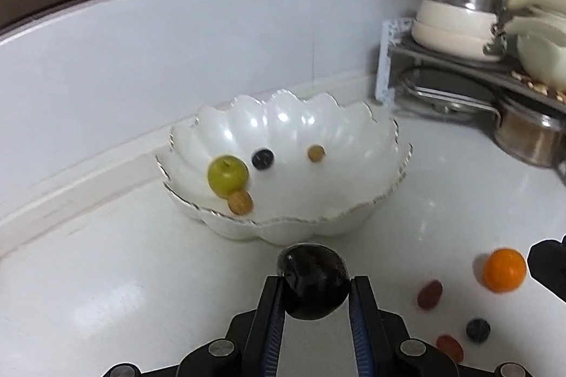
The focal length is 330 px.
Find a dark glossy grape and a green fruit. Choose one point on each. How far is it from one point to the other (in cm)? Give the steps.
Dark glossy grape: at (312, 269), depth ≈ 11.6 cm
Green fruit: at (228, 174), depth ≈ 35.5 cm
Offset across the image ≈ 10.9 cm
Depth offset = 35.5 - 11.6 = 23.9 cm
Straight-line distance = sqrt(offset across the image^2 + depth offset^2) = sqrt(10.9^2 + 23.9^2) = 26.3 cm
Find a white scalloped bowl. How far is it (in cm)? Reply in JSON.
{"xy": [300, 198], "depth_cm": 38.6}
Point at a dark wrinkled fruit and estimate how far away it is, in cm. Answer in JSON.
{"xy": [261, 159], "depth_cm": 41.3}
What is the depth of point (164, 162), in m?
0.337
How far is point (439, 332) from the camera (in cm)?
25.8
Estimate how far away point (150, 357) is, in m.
0.230
